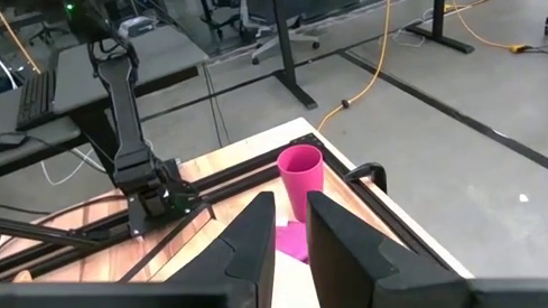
Of point (36,2) and point (338,253), the shallower in depth is point (338,253).
Of point (187,86) and point (251,103), the shallower in depth is point (251,103).
Of point (275,152) and point (228,83), the shallower in depth is point (275,152).
The depth of point (209,93) is 3.2 m.
Measured in 3D, the distance from point (338,253) to point (251,103) is 2.8 m.
Going straight from point (228,83) to point (187,86) covers 0.4 m.
